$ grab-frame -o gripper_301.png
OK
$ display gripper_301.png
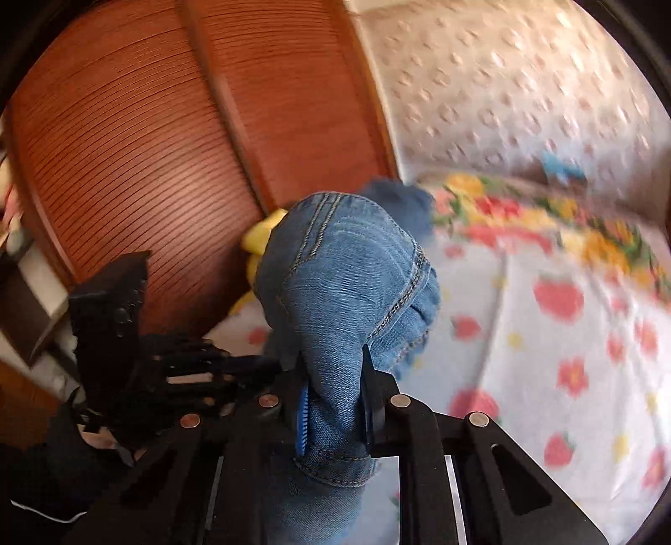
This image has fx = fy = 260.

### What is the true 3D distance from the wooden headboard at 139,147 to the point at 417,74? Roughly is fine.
77 inches

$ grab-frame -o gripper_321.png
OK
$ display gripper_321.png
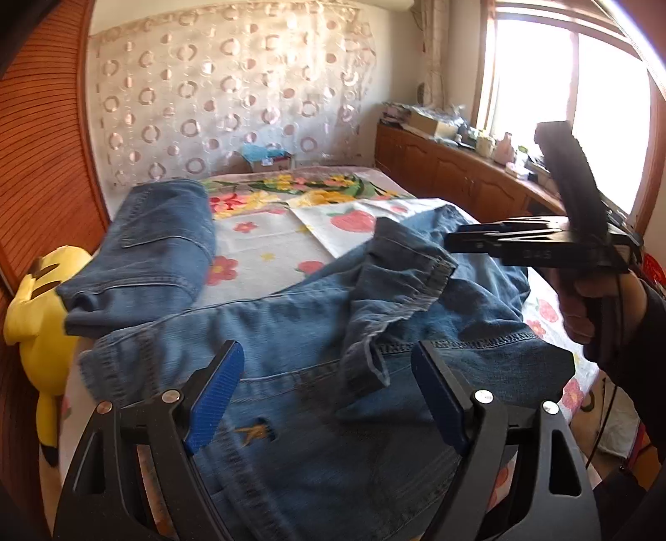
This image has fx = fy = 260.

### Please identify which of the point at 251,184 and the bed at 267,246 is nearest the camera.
The bed at 267,246

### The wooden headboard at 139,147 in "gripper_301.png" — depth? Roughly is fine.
20 inches

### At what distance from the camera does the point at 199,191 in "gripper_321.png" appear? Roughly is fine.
13 inches

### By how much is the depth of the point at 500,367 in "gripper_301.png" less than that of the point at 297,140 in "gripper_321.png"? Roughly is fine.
62 inches

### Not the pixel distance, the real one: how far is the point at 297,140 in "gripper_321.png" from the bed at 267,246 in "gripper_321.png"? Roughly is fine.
74 inches

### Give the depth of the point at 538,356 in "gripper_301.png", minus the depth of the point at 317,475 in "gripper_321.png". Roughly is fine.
7 inches

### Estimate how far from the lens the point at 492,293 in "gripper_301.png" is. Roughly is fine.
15 inches

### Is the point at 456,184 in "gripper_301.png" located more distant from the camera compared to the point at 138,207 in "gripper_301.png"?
Yep

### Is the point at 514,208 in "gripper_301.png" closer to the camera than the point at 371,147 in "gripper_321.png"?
Yep

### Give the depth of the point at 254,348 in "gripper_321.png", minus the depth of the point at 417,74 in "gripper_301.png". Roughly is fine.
-52 inches

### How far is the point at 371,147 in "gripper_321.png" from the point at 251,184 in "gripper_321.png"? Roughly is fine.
54 inches

